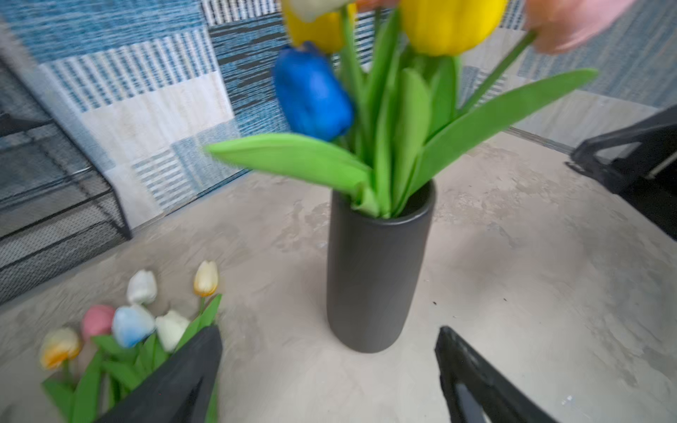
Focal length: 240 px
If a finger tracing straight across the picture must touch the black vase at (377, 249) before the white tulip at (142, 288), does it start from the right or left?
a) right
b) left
a) right
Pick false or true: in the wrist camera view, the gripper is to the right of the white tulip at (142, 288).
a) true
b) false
a) true
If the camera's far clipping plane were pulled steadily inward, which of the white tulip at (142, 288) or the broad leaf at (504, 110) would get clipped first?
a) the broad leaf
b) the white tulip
b) the white tulip
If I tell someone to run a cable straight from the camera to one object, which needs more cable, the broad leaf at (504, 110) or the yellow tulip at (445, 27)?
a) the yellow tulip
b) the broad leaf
b) the broad leaf
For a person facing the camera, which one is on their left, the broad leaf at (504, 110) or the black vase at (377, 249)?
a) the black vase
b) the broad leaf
b) the broad leaf
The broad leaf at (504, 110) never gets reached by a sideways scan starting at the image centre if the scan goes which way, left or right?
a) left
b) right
a) left
